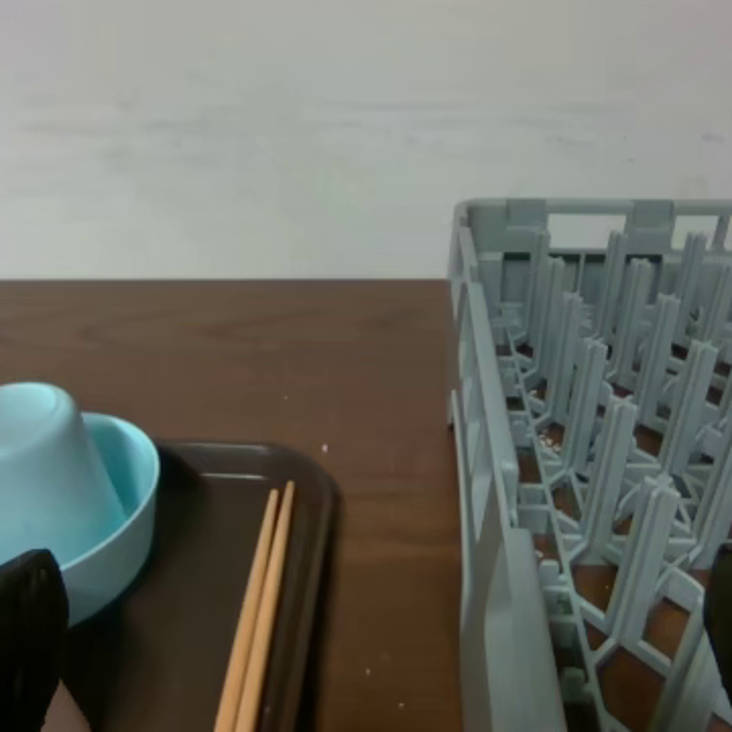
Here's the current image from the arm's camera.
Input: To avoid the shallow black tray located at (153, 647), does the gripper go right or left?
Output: Right.
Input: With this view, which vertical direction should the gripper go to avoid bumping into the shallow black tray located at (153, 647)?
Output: Up.
